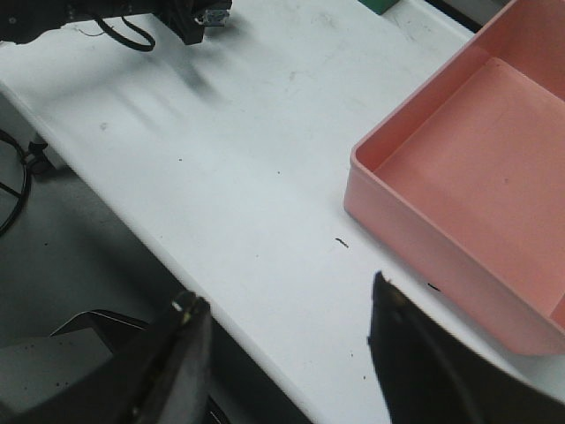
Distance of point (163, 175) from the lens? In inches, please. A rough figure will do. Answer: 18 in
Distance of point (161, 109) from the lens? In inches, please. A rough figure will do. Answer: 19 in
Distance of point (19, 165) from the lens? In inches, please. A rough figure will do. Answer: 49 in
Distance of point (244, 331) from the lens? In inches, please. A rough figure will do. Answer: 16 in
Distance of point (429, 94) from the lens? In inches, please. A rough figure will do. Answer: 17 in
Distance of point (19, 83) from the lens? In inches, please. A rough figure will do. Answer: 20 in
